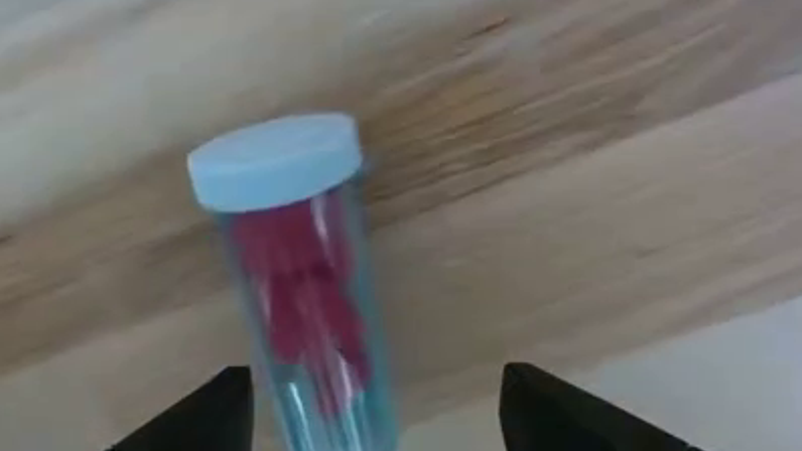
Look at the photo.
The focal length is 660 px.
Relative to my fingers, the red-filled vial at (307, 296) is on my left.
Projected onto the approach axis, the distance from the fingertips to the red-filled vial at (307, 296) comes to 0.2 in.
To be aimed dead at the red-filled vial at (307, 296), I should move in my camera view up.
